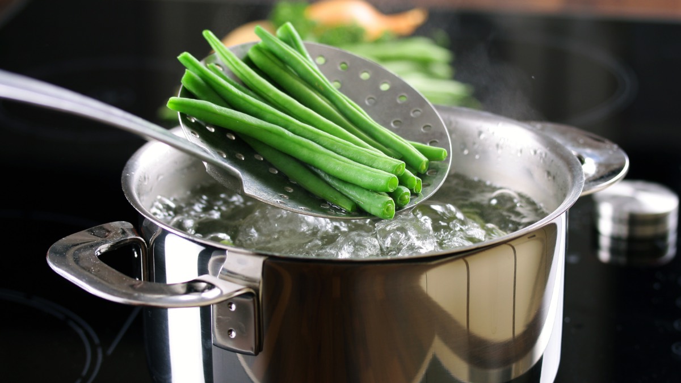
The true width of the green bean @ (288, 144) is 0.9 centimeters.
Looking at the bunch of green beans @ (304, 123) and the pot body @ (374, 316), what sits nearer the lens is the pot body.
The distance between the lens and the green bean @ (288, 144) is 51.2 centimeters.
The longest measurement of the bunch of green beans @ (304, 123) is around 12.2 centimeters.
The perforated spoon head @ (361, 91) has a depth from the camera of 58.0 centimeters.
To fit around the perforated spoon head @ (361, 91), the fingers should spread 11.4 centimeters.
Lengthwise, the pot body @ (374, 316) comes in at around 16.0 centimeters.
